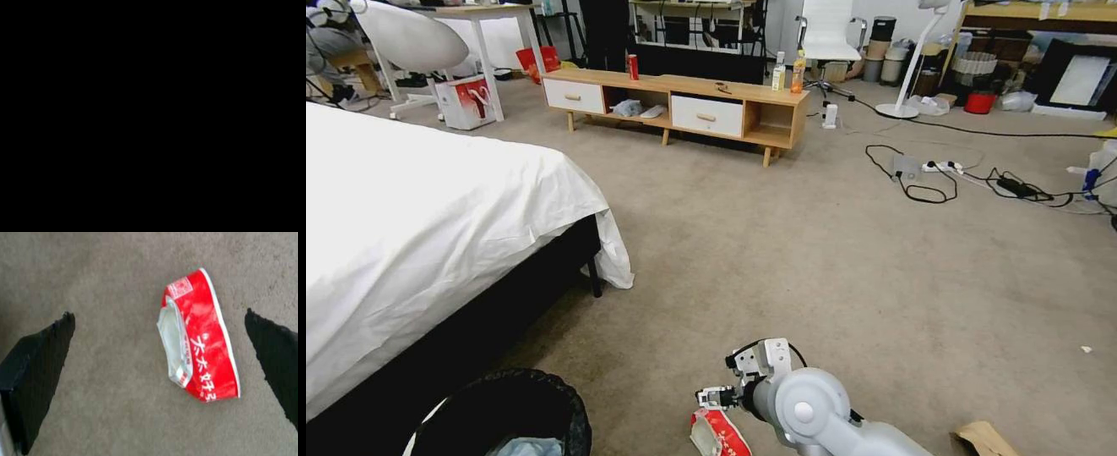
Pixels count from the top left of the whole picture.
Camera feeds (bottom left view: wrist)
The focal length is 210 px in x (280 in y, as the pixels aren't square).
Determine whether the red-white snack packet @ column 198, row 338 is narrower than 20 cm.
Answer:
Yes.
What is the distance between the camera and the red-white snack packet @ column 198, row 338? Measure in cm. Answer in a sentence.
Answer:
The distance between the camera and the red-white snack packet @ column 198, row 338 comes out to 33.3 cm.
